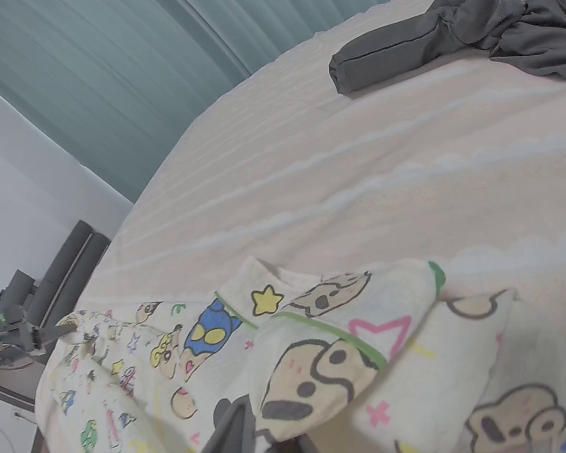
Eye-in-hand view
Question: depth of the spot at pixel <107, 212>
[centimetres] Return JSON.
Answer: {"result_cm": 194.4}

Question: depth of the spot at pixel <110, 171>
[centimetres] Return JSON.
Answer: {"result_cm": 189.3}

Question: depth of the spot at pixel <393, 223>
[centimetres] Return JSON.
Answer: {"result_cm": 15.4}

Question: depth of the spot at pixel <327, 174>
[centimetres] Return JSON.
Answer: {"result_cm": 23.2}

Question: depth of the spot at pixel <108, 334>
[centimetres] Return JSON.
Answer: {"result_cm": 25.6}

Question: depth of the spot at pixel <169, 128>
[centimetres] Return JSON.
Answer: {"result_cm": 163.3}

